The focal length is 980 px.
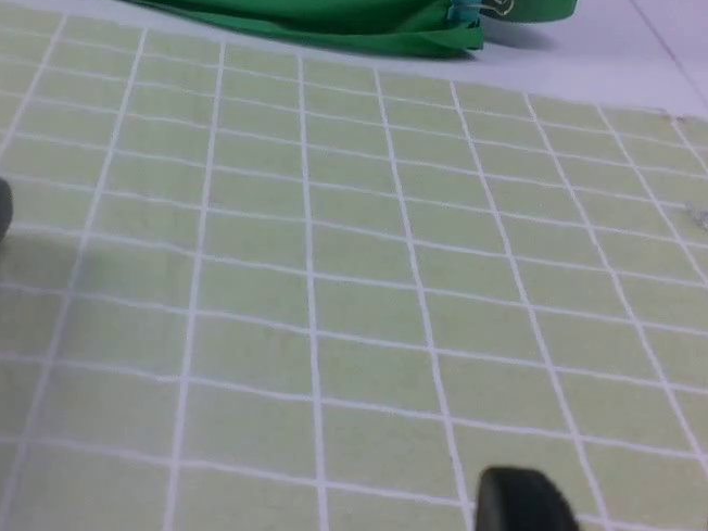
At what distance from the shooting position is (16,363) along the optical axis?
332 mm

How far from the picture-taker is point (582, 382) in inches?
15.68

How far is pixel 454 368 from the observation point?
1.271 feet

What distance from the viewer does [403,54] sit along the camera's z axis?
647 millimetres

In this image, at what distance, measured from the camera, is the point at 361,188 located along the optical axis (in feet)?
1.60

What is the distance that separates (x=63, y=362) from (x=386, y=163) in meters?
0.23

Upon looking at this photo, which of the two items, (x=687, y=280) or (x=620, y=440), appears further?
(x=687, y=280)

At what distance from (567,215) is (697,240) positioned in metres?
0.07

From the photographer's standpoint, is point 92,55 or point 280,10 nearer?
point 92,55

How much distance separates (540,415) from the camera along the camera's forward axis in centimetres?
37.5

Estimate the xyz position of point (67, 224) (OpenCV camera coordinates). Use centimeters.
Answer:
(-12.0, -1.7, 40.7)

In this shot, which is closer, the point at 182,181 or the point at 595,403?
the point at 595,403

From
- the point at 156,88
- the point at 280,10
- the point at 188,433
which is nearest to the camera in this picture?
the point at 188,433

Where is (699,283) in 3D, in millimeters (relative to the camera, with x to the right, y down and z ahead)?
(164, 9, 485)

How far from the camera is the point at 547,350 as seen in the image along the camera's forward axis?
0.41 m

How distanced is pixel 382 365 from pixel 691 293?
0.581ft

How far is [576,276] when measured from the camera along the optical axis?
46.6cm

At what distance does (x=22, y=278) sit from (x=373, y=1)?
13.77 inches

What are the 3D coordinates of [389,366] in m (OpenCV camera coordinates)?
(0.013, 0.039, 0.378)

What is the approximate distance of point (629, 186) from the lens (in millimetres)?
558

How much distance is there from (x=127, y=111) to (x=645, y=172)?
29.4 cm

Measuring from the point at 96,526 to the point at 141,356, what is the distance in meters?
0.08

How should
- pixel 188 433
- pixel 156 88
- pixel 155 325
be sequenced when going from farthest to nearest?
pixel 156 88, pixel 155 325, pixel 188 433
